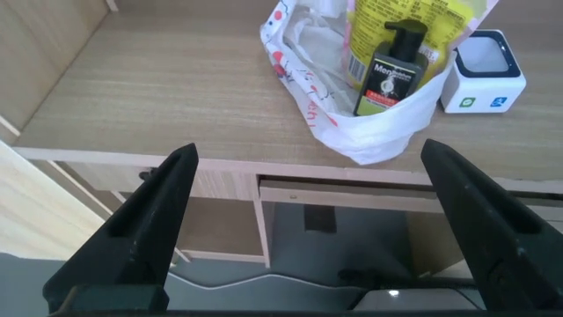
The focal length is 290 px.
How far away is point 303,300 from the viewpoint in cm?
95.0

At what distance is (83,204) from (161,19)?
1.277 feet

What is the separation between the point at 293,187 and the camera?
46.6 centimetres

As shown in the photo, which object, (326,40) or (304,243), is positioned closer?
(326,40)

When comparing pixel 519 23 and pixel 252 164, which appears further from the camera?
pixel 519 23

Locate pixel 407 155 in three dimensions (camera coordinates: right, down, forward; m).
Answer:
(0.169, -0.011, 0.384)

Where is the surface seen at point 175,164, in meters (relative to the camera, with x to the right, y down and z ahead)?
(-0.042, 0.000, 0.112)

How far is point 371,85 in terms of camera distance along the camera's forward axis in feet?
1.194

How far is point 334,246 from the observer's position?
1.045m

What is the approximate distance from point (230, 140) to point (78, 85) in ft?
0.874

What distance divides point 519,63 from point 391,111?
38.6 centimetres

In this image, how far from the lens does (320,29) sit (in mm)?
513

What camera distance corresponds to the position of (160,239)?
0.092m

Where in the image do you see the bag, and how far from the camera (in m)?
(353,132), 0.317 m

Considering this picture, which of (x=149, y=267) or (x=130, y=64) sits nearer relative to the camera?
(x=149, y=267)

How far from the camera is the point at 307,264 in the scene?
3.312 feet

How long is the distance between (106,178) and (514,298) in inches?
20.56

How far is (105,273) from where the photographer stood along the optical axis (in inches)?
2.73

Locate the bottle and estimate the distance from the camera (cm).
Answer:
(386, 79), 34.8 cm
